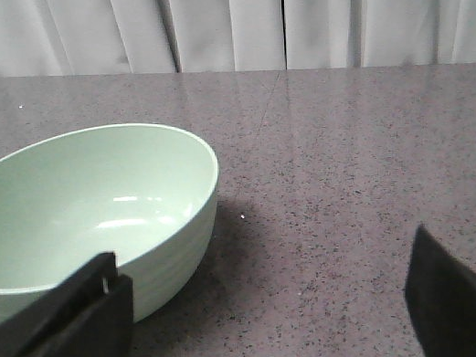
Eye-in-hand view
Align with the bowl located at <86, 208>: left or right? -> left
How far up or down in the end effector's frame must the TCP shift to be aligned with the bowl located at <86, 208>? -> down 4.6 inches
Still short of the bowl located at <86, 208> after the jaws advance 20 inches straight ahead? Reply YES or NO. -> NO
